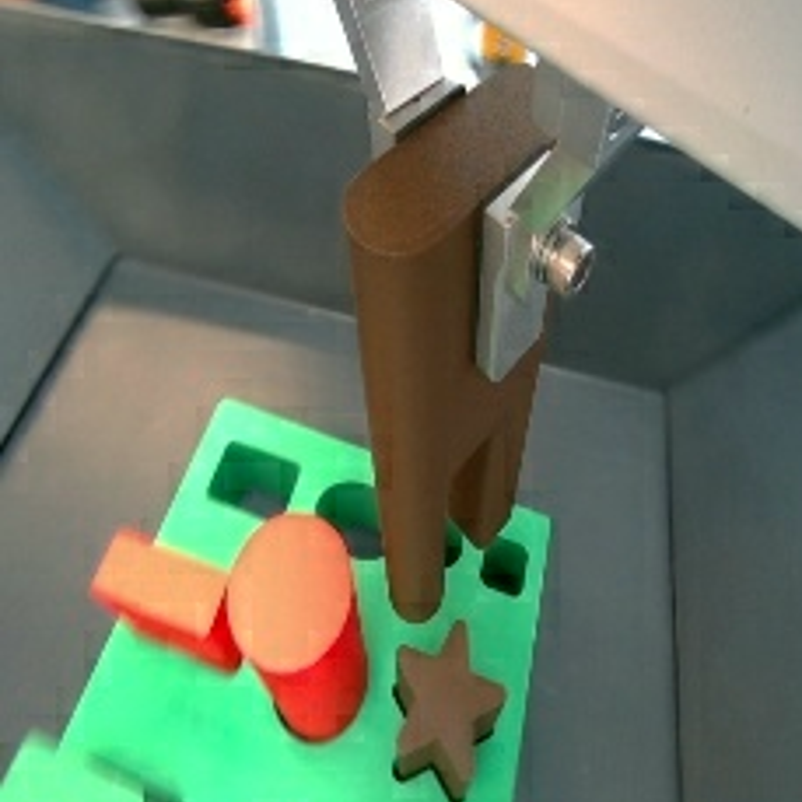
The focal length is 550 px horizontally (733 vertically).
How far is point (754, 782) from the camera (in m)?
0.297
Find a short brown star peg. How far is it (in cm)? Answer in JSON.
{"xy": [446, 705], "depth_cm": 24.7}
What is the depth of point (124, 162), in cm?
43.8
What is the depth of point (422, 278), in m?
0.119
